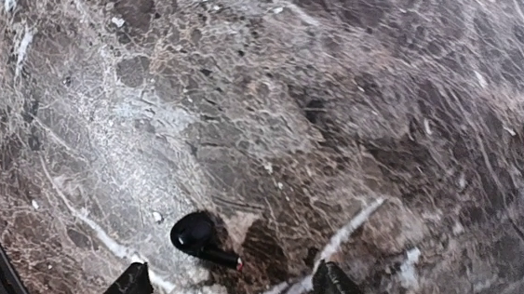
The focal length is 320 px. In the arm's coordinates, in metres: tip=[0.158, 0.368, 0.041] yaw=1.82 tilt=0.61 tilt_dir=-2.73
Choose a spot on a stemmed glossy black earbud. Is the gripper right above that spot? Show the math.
Stemmed glossy black earbud: at (194, 233)
Going straight down, the gripper lands at: (241, 254)
Offset right in the image ~ -0.018 m
Offset up in the image ~ 0.010 m
Image right, in the arm's axes = (cos(yaw), sin(yaw)) = (cos(1.82), sin(1.82)) = (-0.247, 0.969)
Image up, in the arm's axes = (-sin(yaw), cos(yaw)) = (-0.969, -0.247)
Move = offset right * image right + offset up * image up = -0.018 * (-0.247, 0.969) + 0.010 * (-0.969, -0.247) = (-0.005, -0.020) m
Target = tip + move = (0.158, 0.368) + (-0.005, -0.020) = (0.153, 0.348) m
Length of the move = sqrt((-0.005)**2 + (-0.020)**2) = 0.021 m
Lined up (within 0.02 m)? 0.021 >= 0.02, so no
